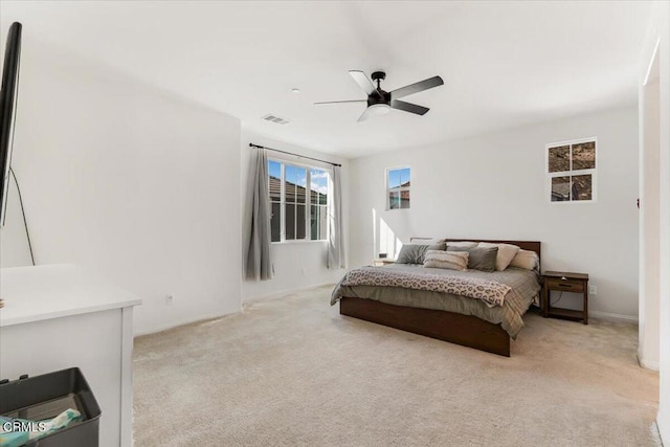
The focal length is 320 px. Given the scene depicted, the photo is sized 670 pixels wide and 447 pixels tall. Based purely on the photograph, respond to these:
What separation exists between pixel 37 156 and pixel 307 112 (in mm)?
2620

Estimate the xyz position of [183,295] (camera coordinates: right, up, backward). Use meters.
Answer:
(-1.75, -0.84, -3.70)

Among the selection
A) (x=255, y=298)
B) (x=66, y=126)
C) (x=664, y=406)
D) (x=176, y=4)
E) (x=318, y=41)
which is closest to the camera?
(x=664, y=406)

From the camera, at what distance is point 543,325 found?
369cm

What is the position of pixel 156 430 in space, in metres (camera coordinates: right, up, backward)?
(-1.01, -1.17, -1.81)

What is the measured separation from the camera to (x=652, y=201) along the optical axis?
2434 millimetres

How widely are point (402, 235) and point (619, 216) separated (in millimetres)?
2959

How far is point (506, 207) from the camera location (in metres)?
4.66

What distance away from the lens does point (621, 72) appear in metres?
2.92

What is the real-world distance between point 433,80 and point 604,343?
2.98 m

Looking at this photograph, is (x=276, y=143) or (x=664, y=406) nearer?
(x=664, y=406)

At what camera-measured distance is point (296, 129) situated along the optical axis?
15.0 feet

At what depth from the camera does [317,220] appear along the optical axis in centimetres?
594

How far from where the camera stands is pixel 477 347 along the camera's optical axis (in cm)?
293

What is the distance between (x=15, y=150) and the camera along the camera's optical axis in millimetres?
2678

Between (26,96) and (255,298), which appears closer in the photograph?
(26,96)

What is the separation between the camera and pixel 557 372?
250cm

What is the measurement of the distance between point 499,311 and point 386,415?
4.76 ft

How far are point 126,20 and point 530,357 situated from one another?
4.08 metres

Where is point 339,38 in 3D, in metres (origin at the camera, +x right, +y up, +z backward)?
(0.04, 1.38, -2.38)

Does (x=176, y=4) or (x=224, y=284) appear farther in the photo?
(x=224, y=284)

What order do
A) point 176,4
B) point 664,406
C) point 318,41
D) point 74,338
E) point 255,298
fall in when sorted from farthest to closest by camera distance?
point 255,298 → point 318,41 → point 176,4 → point 664,406 → point 74,338

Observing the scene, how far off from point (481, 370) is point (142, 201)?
3591 millimetres
